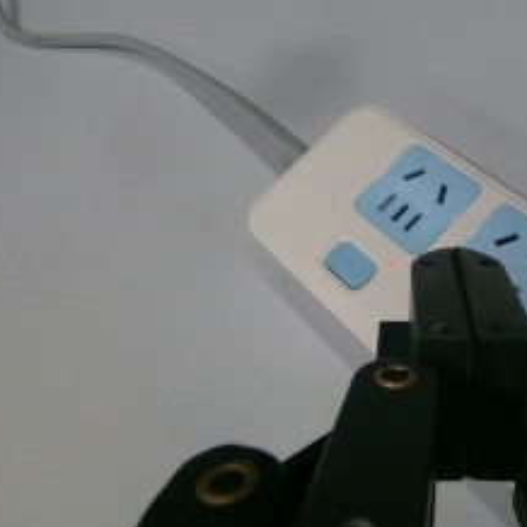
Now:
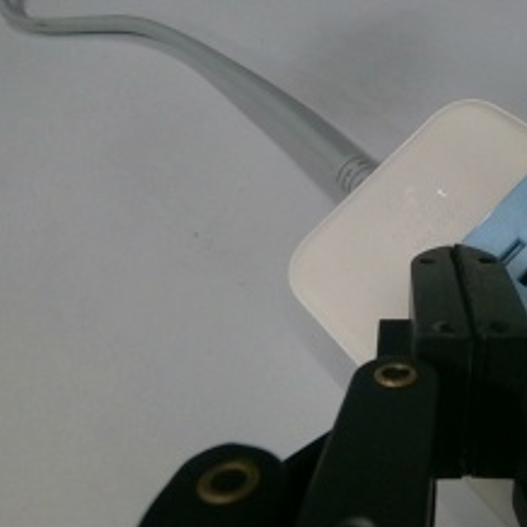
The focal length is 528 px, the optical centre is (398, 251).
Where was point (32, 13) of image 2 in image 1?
[27, 28]
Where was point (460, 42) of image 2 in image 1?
[374, 62]
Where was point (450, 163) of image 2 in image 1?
[354, 148]
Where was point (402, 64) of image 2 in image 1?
[332, 77]
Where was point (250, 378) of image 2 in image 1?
[222, 300]
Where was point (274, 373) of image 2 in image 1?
[239, 296]
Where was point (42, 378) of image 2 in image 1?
[64, 312]
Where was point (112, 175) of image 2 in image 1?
[109, 162]
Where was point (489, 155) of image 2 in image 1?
[379, 143]
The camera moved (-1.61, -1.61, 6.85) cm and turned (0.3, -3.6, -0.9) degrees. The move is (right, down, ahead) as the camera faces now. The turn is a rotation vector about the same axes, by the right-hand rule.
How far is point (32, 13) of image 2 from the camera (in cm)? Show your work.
In image 1: (27, 28)
Lens distortion: small
Corrected for the turn = (27, 28) rotated by (-0.3, 3.6, 0.9) degrees = (79, 35)
Disparity in x = 79 − 32 = 47 px
Pixels from centre = 79 − 398 = -319 px
Depth = (focal length × move right − pixels from centre × move ahead) ÷ disparity = (528 × (-1.61) − (-319) × 6.85) ÷ 47 = (-850.08 − (-2185.15)) ÷ 47 = 1335.07 ÷ 47 = 28.4 cm
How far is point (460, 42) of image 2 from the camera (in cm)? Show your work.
In image 1: (374, 62)
Lens distortion: small
Corrected for the turn = (374, 62) rotated by (-0.3, 3.6, 0.9) degrees = (410, 65)
Disparity in x = 410 − 460 = -50 px
Pixels from centre = 410 − 398 = 12 px
Depth = (focal length × move right − pixels from centre × move ahead) ÷ disparity = (528 × (-1.61) − 12 × 6.85) ÷ (-50) = (-850.08 − 82.2) ÷ (-50) = -932.28 ÷ (-50) = 18.6 cm
